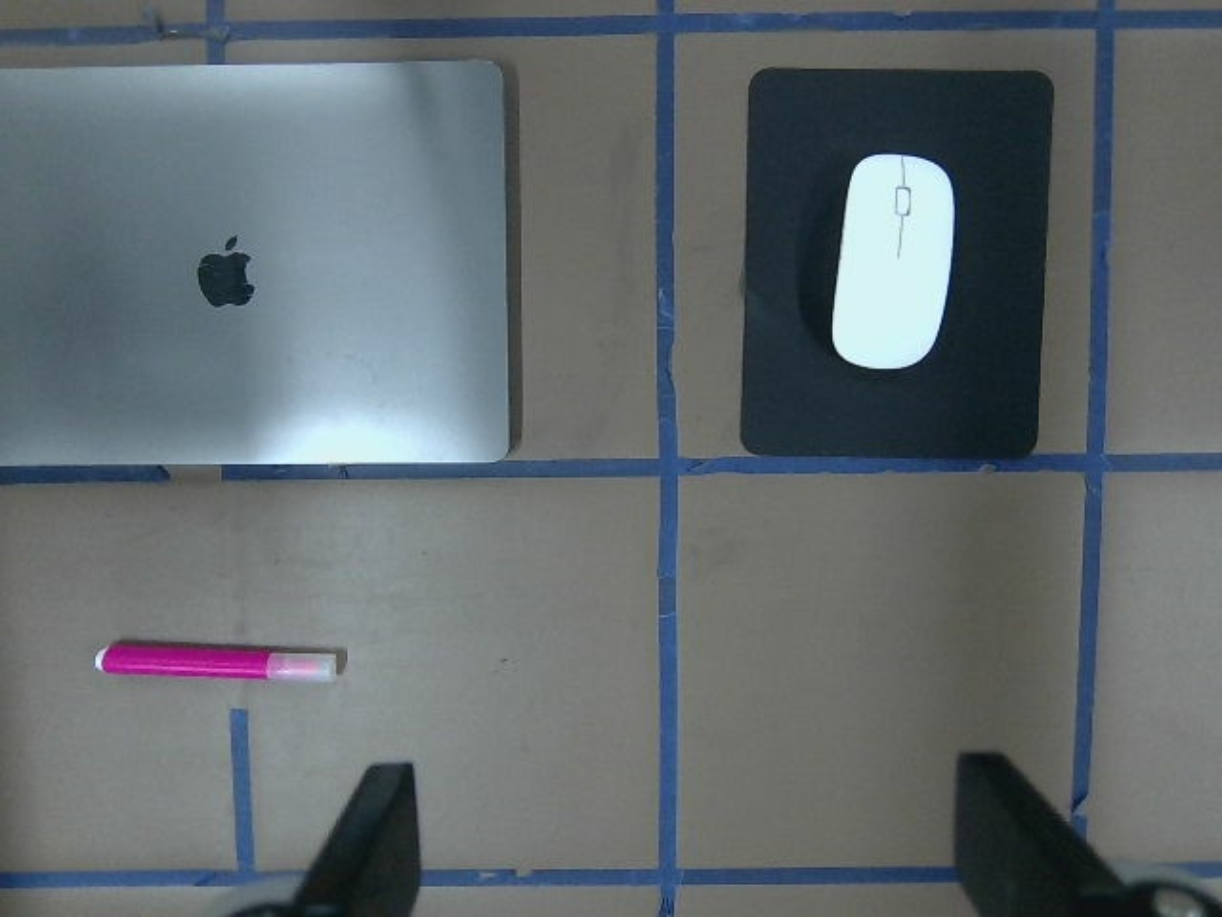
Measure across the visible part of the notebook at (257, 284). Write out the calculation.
Actual size ≈ 21.5 cm
Edge pixels: (253, 66), (261, 465)
Size in pixels = √((261 − 253)² + (465 − 66)²) = 399 px
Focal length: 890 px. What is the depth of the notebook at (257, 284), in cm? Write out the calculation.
Depth = focal length × actual size ÷ size in pixels = 890 × 21.5 ÷ 399 = 48.0 cm
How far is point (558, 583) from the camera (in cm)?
50.7
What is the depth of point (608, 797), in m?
0.518
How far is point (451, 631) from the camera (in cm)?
50.9
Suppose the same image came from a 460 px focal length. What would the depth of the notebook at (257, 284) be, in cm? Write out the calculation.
Depth = focal length × actual size ÷ size in pixels = 460 × 21.5 ÷ 399 = 24.8 cm
